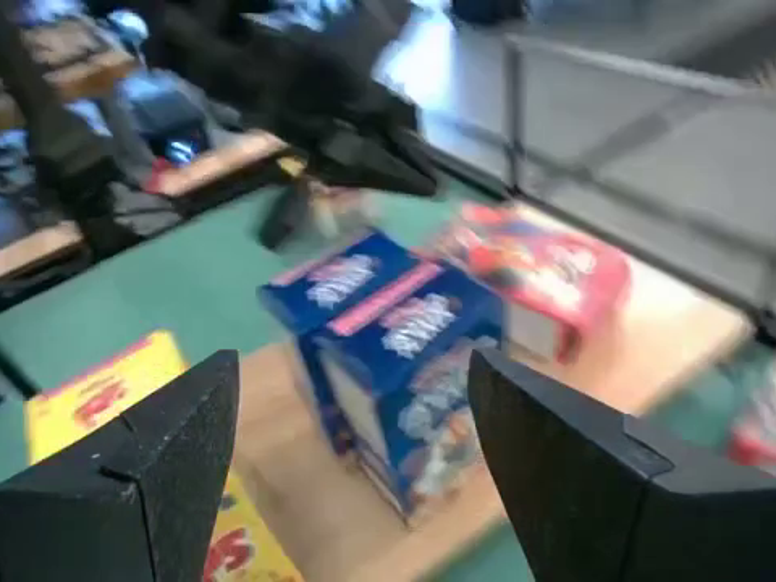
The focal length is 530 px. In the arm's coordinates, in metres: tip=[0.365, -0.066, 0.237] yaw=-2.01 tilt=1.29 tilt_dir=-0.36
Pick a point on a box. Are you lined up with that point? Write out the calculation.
Box: pixel (396, 345)
Spot straight below the gripper: below the image
Offset right in the image ≈ 0.003 m
Offset up in the image ≈ 0.076 m
Image right, in the arm's axes = (cos(yaw), sin(yaw)) = (cos(-2.01), sin(-2.01)) = (-0.425, -0.905)
Image up, in the arm's axes = (-sin(yaw), cos(yaw)) = (0.905, -0.425)
Move = offset right · image right + offset up · image up = 0.003 · (-0.425, -0.905) + 0.076 · (0.905, -0.425) = (0.068, -0.035) m
Target = tip + move = (0.365, -0.066) + (0.068, -0.035) = (0.433, -0.101) m
Distance to move = √(0.068² + (-0.035)²) = 0.076 m
Lined up (within 0.02 m)? 0.076 ≥ 0.02, so no
